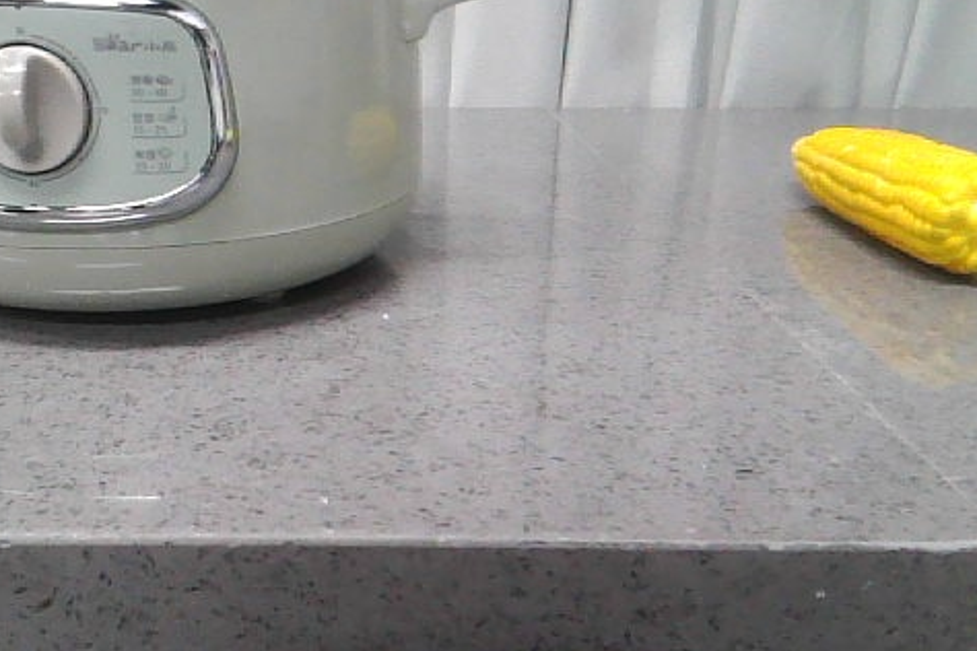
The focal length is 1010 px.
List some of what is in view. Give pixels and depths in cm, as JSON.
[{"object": "white curtain", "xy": [600, 3], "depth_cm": 80.1}]
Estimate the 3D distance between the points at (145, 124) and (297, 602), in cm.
16.1
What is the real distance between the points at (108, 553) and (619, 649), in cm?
13.3
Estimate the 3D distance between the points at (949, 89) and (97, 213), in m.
0.784
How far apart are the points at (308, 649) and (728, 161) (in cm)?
71.9
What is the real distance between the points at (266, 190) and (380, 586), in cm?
15.7
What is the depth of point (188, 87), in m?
0.323
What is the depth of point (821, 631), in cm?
26.0
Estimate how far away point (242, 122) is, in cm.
34.0
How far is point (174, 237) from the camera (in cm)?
34.4
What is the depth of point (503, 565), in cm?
25.3
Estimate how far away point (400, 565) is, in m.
0.254
